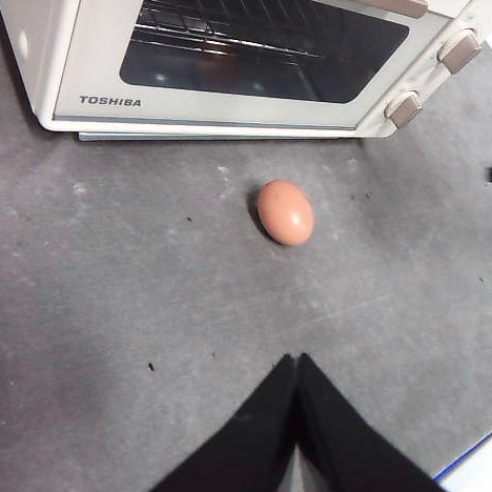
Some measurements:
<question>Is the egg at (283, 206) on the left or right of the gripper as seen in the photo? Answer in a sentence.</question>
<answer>To bring the tool in line with the egg at (283, 206), nudge it left.</answer>
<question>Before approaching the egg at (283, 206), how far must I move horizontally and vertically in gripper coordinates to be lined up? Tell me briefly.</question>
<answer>Move 1.2 centimetres to the left and 3.2 centimetres down.</answer>
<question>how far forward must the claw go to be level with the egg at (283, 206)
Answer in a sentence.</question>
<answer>To be level with the egg at (283, 206), the gripper must still advance 27.7 centimetres.</answer>
